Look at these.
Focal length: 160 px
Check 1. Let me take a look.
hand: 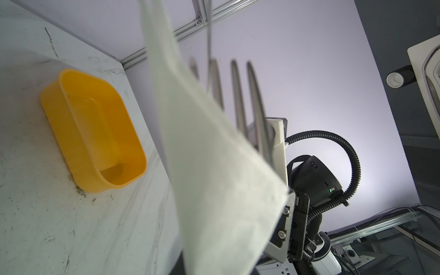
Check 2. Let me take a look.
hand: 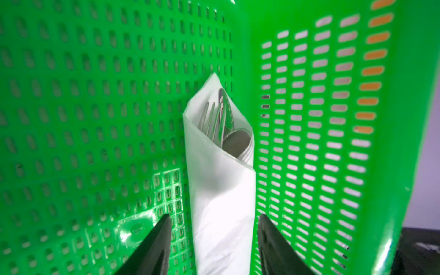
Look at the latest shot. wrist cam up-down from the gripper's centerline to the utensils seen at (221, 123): 4.2cm up
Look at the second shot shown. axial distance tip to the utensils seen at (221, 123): 4.8cm
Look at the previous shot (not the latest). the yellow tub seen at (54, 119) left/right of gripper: left
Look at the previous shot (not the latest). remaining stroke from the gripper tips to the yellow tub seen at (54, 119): 20.9cm
